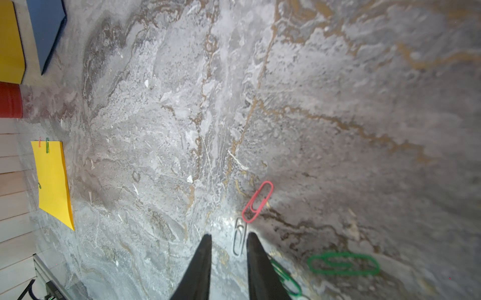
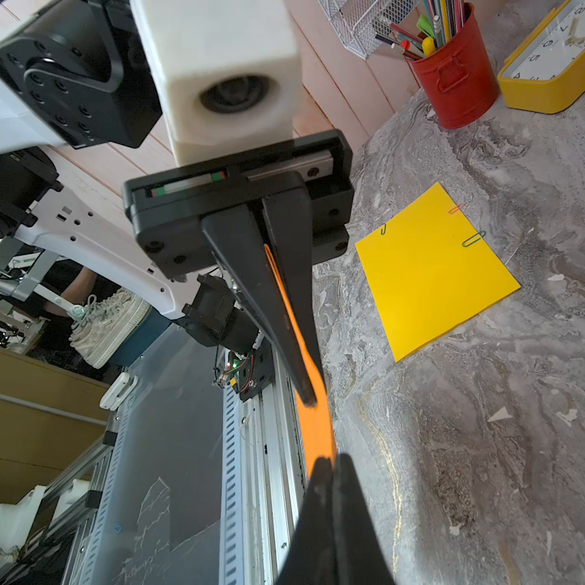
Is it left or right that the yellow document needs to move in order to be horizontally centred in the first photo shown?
Right.
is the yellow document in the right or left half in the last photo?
Right.
